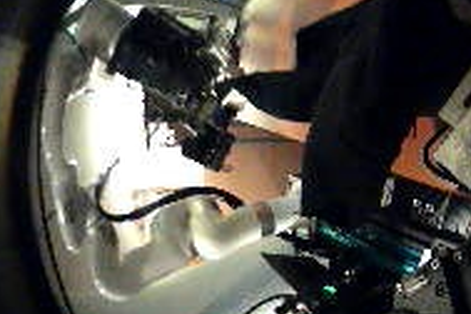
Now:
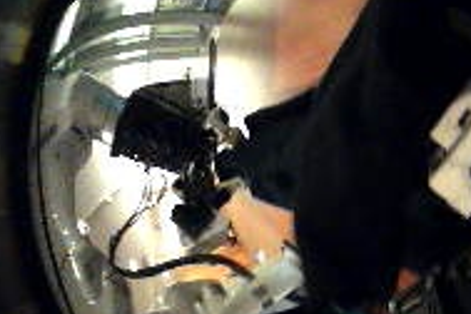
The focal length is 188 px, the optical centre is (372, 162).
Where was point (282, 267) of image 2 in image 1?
[284, 198]
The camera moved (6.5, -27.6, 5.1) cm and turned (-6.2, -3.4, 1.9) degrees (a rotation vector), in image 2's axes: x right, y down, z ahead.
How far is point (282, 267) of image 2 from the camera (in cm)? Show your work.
In image 1: (284, 198)
Lens distortion: too large to triangulate
Depth by eye: about 50.3 cm
